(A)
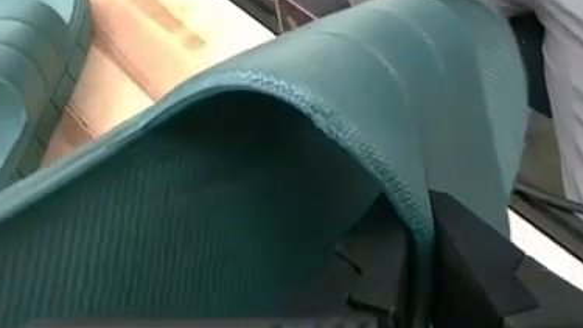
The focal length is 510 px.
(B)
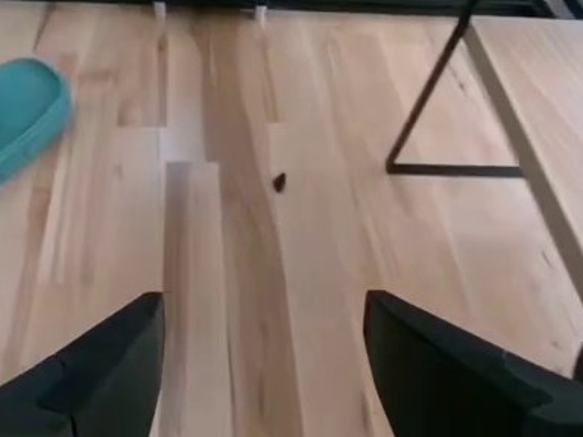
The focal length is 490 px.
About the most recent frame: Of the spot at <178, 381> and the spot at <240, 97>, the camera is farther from the spot at <240, 97>.
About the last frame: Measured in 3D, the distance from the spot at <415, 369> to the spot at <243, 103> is 396 mm.
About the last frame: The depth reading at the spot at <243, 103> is 454 mm.
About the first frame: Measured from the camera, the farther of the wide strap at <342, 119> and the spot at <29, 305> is the spot at <29, 305>.
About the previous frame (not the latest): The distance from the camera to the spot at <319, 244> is 136 mm.
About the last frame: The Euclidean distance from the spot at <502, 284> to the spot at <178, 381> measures 251 mm.
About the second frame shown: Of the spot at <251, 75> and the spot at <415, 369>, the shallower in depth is the spot at <415, 369>.
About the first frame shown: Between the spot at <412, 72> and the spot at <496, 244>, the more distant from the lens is the spot at <412, 72>.
